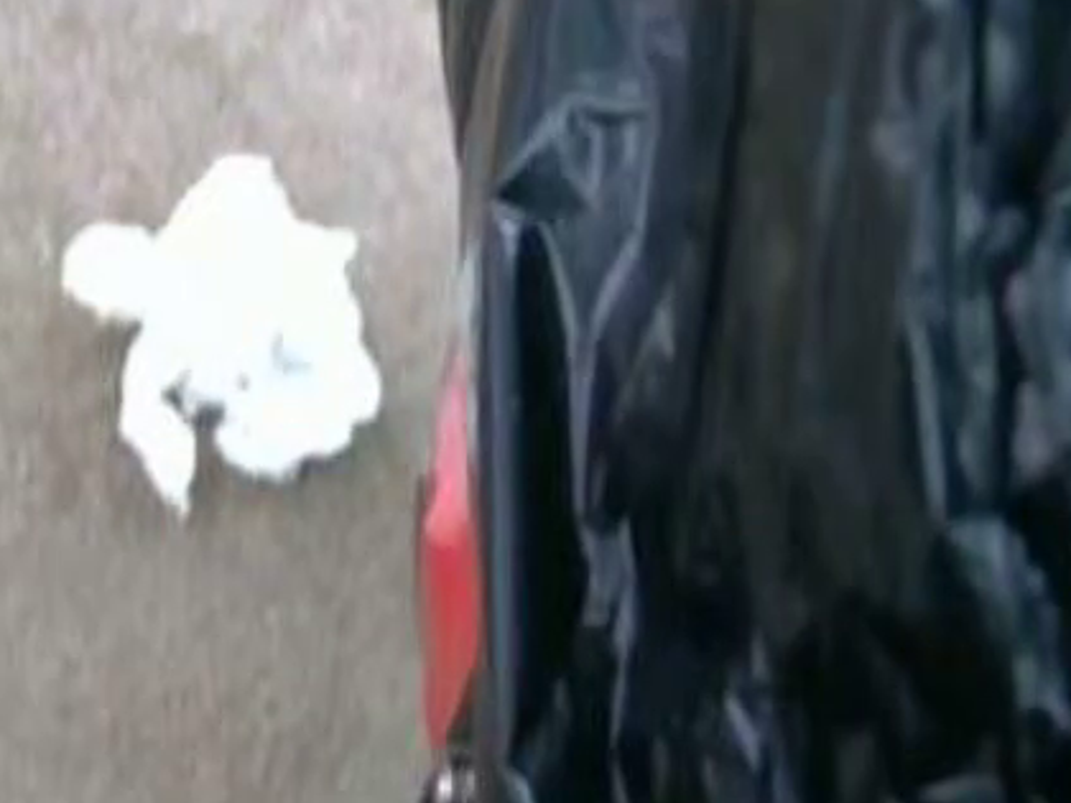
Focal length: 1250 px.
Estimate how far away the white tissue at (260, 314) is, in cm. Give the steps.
Actual size ≈ 7.0 cm
Edge pixels: (123, 368), (351, 280)
Size in pixels = √((351 − 123)² + (368 − 280)²) = 244 px
Distance from the camera = focal length × actual size ÷ size in pixels = 1250 × 7.0 ÷ 244 = 35.9 cm
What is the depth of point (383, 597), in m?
0.39
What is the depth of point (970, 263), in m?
0.09
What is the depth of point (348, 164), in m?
0.43
